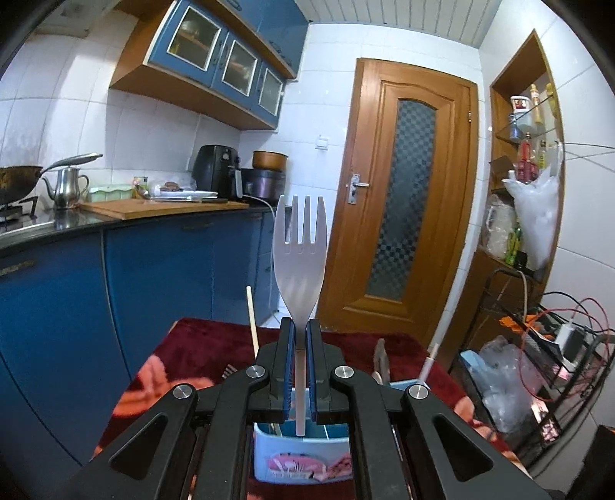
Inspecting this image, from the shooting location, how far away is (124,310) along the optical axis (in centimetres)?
52.3

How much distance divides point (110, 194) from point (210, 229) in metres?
0.49

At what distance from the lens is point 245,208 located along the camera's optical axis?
96.9 centimetres

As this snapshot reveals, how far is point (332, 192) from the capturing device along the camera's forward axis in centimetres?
146.0

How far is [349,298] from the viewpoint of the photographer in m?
1.50

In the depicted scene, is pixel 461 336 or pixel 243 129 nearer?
pixel 461 336

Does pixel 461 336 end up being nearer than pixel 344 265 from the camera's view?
Yes

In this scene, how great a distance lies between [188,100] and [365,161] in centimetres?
104.2

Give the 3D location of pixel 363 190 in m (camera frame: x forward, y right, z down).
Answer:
(1.314, 0.354, -0.425)

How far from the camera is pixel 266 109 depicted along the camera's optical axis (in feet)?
4.11

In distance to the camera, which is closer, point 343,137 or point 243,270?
point 243,270

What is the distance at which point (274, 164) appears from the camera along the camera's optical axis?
133.6cm

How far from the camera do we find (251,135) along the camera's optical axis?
5.021ft

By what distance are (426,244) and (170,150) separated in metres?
1.58

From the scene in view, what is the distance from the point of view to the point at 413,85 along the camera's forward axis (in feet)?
3.49

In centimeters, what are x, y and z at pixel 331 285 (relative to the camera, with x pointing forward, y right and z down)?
(150.6, 18.5, 13.9)

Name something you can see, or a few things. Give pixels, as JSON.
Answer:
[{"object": "white plastic fork", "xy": [301, 250]}]

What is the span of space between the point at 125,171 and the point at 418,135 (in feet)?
5.25
